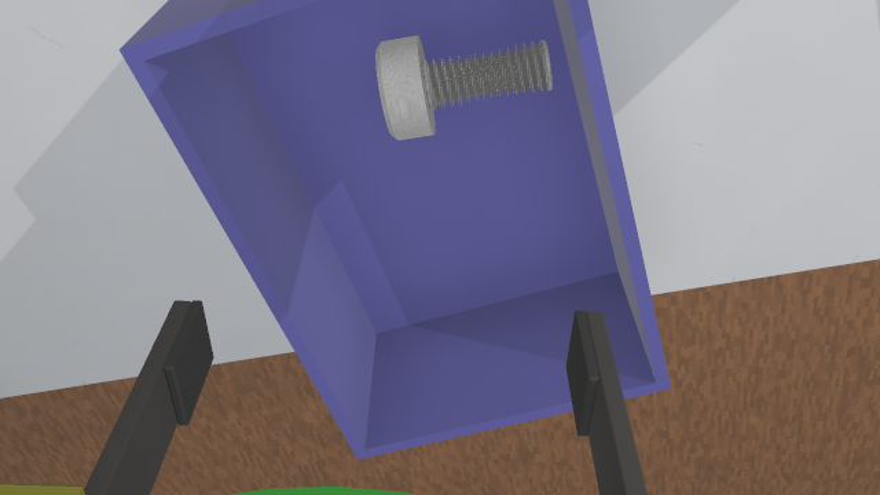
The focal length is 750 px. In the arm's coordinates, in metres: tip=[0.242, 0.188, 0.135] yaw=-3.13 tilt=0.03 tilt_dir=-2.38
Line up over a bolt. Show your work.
Bolt: pixel (428, 87)
Where the gripper would land: (410, 69)
Gap right in the image ≈ 0.007 m
Gap up in the image ≈ -0.009 m
Image right, in the arm's axes = (cos(yaw), sin(yaw)) = (cos(-3.13), sin(-3.13)) = (-1.000, -0.012)
Image up, in the arm's axes = (-sin(yaw), cos(yaw)) = (0.012, -1.000)
Move = gap right * image right + gap up * image up = 0.007 * (-1.000, -0.012) + (-0.009) * (0.012, -1.000) = (-0.007, 0.009) m
New position = tip + move = (0.242, 0.188) + (-0.007, 0.009) = (0.235, 0.197) m
Length of the move = sqrt((-0.007)^2 + 0.009^2) = 0.011 m
Lined up before the move (within 0.02 m)? 0.011 < 0.02, so yes
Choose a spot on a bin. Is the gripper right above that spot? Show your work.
Bin: pixel (415, 230)
Where the gripper would land: (410, 69)
Gap right in the image ≈ 0.002 m
Gap up in the image ≈ -0.091 m
Image right, in the arm's axes = (cos(yaw), sin(yaw)) = (cos(-3.13), sin(-3.13)) = (-1.000, -0.012)
Image up, in the arm's axes = (-sin(yaw), cos(yaw)) = (0.012, -1.000)
Move = gap right * image right + gap up * image up = 0.002 * (-1.000, -0.012) + (-0.091) * (0.012, -1.000) = (-0.003, 0.091) m
New position = tip + move = (0.242, 0.188) + (-0.003, 0.091) = (0.239, 0.279) m
Length of the move = sqrt((-0.003)^2 + 0.091^2) = 0.091 m
Lined up (within 0.02 m)? 0.091 >= 0.02, so no
